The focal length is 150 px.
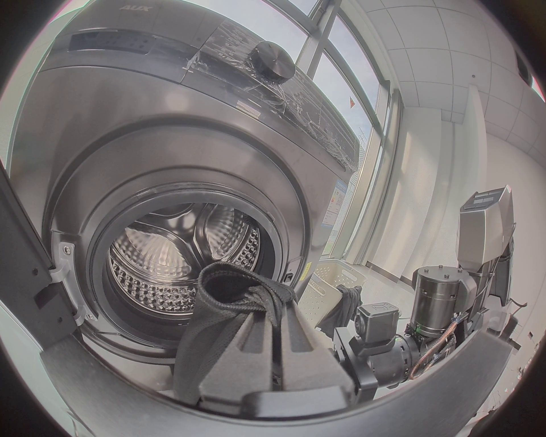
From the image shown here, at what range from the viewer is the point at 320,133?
0.21 metres

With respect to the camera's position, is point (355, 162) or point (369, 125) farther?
point (369, 125)

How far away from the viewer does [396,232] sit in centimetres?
179.6

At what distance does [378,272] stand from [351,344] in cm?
254.1

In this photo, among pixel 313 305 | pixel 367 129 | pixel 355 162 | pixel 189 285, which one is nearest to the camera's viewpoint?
pixel 355 162

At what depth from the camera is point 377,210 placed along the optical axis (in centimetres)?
186.4

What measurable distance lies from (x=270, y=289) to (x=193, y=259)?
51.4 centimetres

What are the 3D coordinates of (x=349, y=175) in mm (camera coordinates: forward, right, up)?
(329, 190, 107)

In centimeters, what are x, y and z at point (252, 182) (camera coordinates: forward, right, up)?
(19.8, -2.8, 4.9)

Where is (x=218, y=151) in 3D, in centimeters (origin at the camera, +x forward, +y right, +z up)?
(15.6, -6.3, 7.8)

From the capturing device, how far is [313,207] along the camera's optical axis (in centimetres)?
28.1

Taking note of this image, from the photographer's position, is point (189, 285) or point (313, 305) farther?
point (313, 305)

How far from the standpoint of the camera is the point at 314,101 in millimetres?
193

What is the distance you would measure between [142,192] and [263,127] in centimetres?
15.6

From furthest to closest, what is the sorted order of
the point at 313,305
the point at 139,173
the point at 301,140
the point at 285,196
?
the point at 313,305 > the point at 285,196 > the point at 301,140 > the point at 139,173

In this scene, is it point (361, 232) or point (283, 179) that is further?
point (361, 232)

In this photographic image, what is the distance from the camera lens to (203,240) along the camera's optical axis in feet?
1.58

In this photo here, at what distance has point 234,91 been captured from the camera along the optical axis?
0.417 ft

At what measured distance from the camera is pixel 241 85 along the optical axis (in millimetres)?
126

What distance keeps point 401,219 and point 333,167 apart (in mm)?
2335

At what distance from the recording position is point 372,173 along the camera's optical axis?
170.2 centimetres

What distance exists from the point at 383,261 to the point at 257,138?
101.58 inches

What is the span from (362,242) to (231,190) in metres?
2.24
